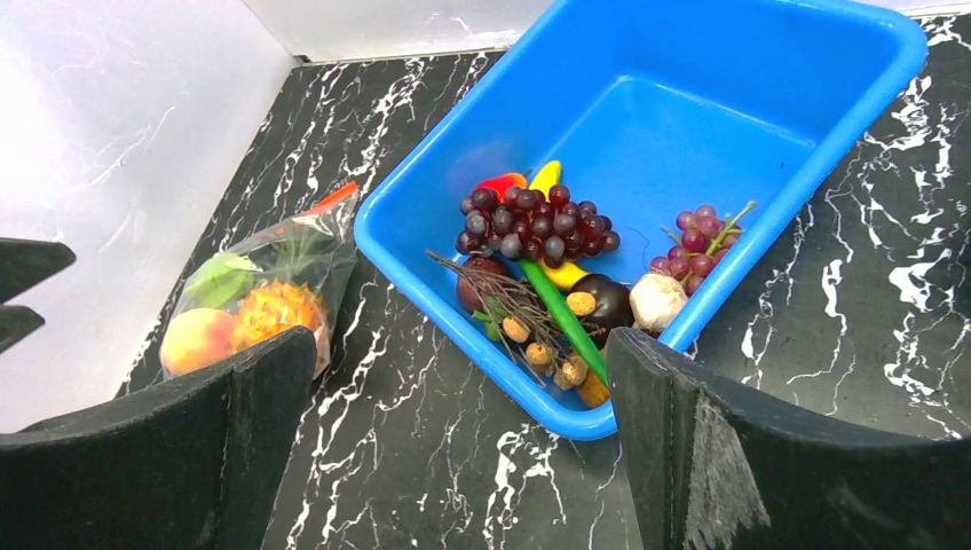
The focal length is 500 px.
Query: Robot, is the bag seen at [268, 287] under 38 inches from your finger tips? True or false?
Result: true
